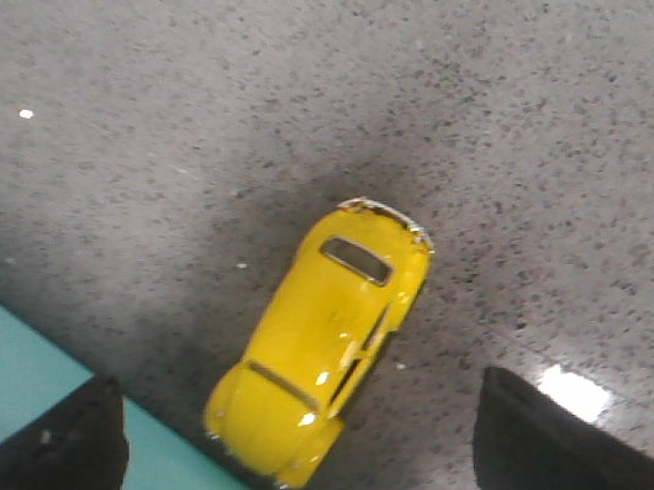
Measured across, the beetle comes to 1.7 inches.
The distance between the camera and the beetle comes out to 7.7 inches.
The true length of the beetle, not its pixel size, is 4.2 inches.
